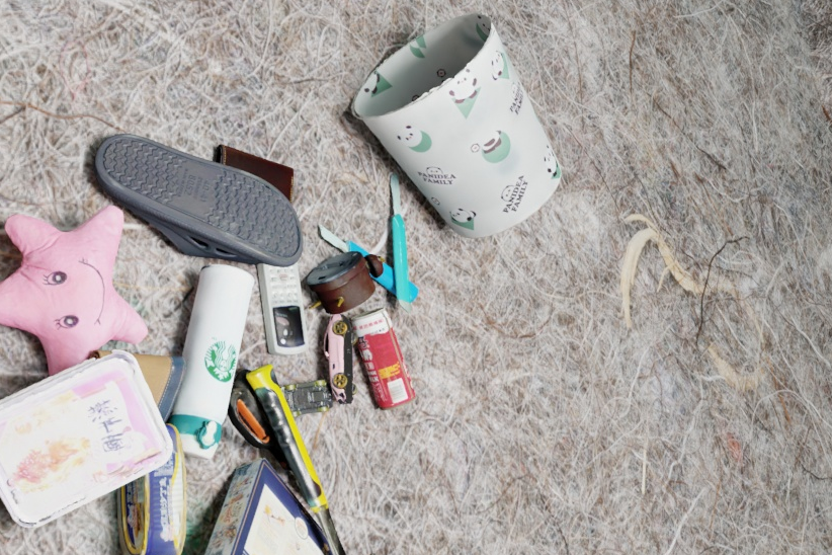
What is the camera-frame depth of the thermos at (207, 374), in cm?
108.0
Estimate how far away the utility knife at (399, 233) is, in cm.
134.4
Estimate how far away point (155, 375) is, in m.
0.99
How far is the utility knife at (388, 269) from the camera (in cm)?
130.7
